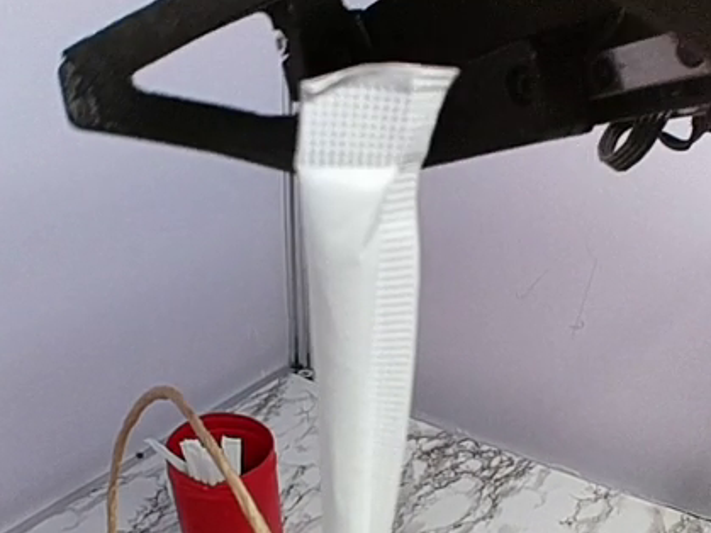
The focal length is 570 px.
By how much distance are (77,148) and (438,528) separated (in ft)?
1.939

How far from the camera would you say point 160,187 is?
0.694m

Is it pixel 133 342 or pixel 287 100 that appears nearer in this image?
pixel 133 342

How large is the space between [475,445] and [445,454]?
1.89 inches

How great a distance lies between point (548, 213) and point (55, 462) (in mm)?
690

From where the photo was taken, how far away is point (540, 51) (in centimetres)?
10.2

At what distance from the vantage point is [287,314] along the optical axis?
953 mm

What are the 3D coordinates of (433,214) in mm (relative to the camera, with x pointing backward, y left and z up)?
(-785, -107, 72)

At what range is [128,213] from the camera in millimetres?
662

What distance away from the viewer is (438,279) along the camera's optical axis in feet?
2.646

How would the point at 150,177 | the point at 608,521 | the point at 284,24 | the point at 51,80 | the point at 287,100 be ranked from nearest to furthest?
the point at 284,24 → the point at 51,80 → the point at 608,521 → the point at 150,177 → the point at 287,100

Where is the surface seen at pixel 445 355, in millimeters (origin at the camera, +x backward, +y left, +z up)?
(-832, -133, -130)

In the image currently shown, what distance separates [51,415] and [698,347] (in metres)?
0.788

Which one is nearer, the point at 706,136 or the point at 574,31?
the point at 574,31

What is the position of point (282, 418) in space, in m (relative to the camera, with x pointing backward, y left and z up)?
(-0.801, 0.105, -0.218)

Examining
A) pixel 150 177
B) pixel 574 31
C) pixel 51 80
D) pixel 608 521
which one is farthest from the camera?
pixel 150 177

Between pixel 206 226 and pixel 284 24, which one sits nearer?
pixel 284 24

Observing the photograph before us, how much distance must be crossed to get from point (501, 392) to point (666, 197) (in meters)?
0.361

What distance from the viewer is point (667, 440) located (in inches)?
25.72

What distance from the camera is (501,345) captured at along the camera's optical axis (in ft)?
2.535

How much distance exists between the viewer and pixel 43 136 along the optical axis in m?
0.548

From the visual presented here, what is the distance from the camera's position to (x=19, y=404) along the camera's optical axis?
0.568 meters

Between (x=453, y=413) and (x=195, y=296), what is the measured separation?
0.422 meters
